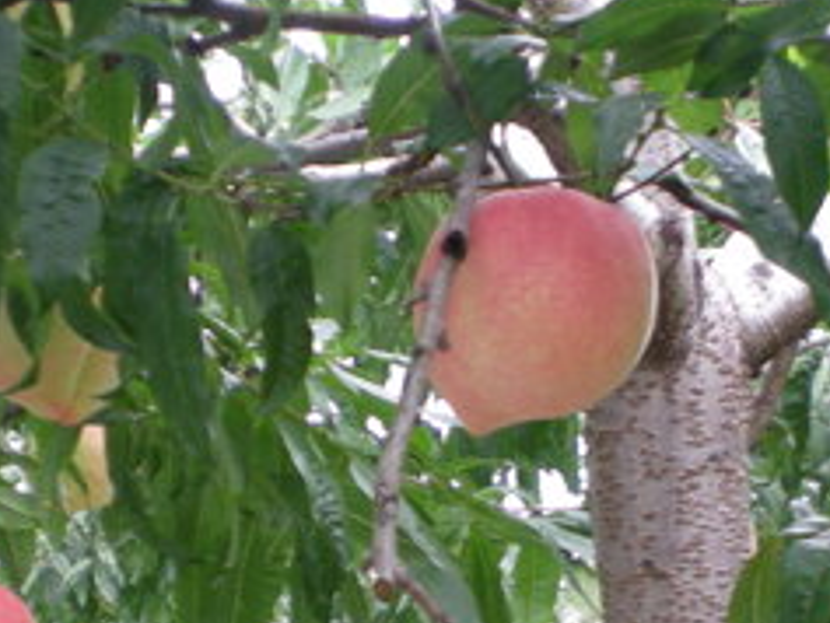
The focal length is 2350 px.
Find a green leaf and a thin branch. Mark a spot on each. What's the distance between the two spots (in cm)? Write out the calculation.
Green leaf: at (159, 306), depth ≈ 99.7 cm
Thin branch: at (404, 428), depth ≈ 85.7 cm
Offset in the image plane ≈ 12.5 cm
Depth offset = 99.7 - 85.7 = 14.0 cm
Distance = √(offset in the image plane² + depth offset²) = √(12.5² + 14.0²) = 18.8 cm
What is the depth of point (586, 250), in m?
1.015
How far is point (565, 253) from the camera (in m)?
1.010
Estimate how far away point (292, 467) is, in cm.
128.2
